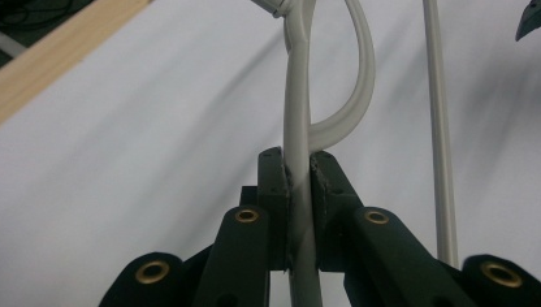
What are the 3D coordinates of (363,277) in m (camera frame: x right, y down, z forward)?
(0.020, 0.027, 0.061)

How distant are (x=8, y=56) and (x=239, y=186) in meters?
1.58

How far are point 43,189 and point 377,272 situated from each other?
0.30 m

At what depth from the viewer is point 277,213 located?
0.254 feet

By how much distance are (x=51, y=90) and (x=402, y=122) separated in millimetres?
376

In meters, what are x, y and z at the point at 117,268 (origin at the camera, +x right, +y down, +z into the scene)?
(-0.123, 0.093, 0.225)

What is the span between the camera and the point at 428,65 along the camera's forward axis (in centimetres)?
31.3

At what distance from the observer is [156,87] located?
30.6 cm

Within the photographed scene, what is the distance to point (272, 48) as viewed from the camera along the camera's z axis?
32.9 cm

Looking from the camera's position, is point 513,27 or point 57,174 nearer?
point 57,174

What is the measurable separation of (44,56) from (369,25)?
0.41 m

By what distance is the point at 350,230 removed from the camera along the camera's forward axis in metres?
0.07

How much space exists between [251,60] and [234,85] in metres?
0.04

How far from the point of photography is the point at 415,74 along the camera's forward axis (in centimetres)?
30.9

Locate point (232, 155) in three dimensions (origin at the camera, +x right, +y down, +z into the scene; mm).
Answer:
(-37, 2, 269)

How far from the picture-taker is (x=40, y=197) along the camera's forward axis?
252 millimetres

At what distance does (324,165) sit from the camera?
0.303 feet

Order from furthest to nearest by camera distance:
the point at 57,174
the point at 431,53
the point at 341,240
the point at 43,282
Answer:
the point at 431,53 → the point at 57,174 → the point at 43,282 → the point at 341,240

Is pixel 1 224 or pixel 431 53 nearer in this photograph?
pixel 1 224

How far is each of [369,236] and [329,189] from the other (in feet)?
0.06

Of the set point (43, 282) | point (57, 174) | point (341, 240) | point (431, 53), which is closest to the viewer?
point (341, 240)

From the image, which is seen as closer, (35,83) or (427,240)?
(427,240)

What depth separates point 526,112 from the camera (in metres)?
0.28
